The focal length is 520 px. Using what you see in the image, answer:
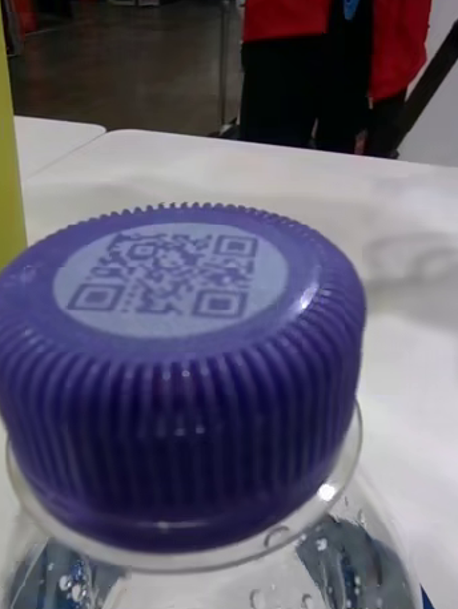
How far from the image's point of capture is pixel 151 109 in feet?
10.902

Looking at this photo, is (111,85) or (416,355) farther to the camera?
(111,85)

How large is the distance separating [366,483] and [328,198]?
0.396 metres

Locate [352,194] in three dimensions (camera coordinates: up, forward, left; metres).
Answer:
(0.124, 0.615, -0.140)

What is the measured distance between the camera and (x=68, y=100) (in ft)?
11.544

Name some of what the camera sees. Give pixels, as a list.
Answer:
- cap (172,353)

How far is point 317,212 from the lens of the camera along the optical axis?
57.0cm

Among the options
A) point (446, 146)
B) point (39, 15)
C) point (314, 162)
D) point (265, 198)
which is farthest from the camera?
point (39, 15)

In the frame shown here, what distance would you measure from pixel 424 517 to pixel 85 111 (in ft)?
11.413

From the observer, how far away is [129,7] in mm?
6583

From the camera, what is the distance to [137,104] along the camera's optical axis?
3432mm

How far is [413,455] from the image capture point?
28.9cm

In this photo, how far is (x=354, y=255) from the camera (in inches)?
19.25

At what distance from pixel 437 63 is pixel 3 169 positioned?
103.3cm

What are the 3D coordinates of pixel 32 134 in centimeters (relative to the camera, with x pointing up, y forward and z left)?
(25.1, 79.5, 29.2)

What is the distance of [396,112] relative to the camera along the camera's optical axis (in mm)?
1178

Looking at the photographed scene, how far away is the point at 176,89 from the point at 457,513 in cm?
379.2

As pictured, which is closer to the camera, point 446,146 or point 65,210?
point 65,210
